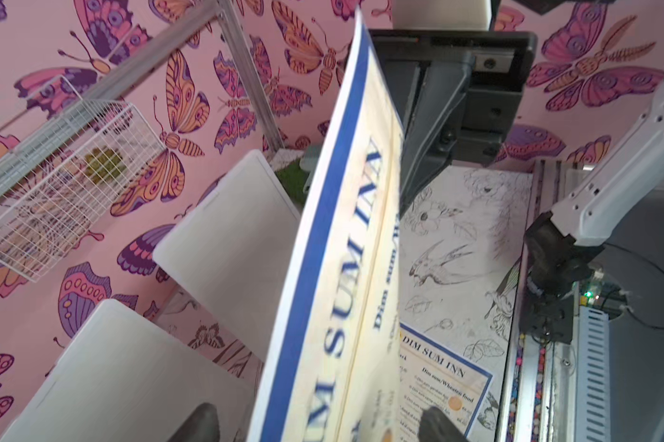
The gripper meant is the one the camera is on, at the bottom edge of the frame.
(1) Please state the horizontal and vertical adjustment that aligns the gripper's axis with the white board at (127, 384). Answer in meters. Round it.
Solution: left: 0.26 m, down: 0.26 m
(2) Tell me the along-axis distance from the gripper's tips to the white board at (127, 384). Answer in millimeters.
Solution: ~242 mm
